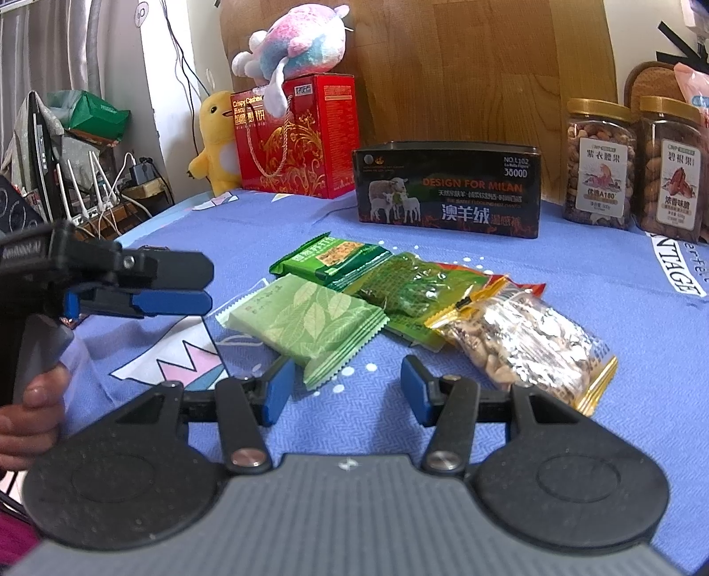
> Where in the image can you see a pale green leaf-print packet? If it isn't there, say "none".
(310, 321)
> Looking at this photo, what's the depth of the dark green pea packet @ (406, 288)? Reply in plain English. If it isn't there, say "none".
The camera is separated from the dark green pea packet @ (406, 288) by 0.206m.
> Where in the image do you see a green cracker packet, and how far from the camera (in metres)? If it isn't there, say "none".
(333, 262), 0.247m
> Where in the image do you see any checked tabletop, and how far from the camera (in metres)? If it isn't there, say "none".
none
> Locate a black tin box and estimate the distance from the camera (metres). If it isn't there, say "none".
(448, 195), 0.308m
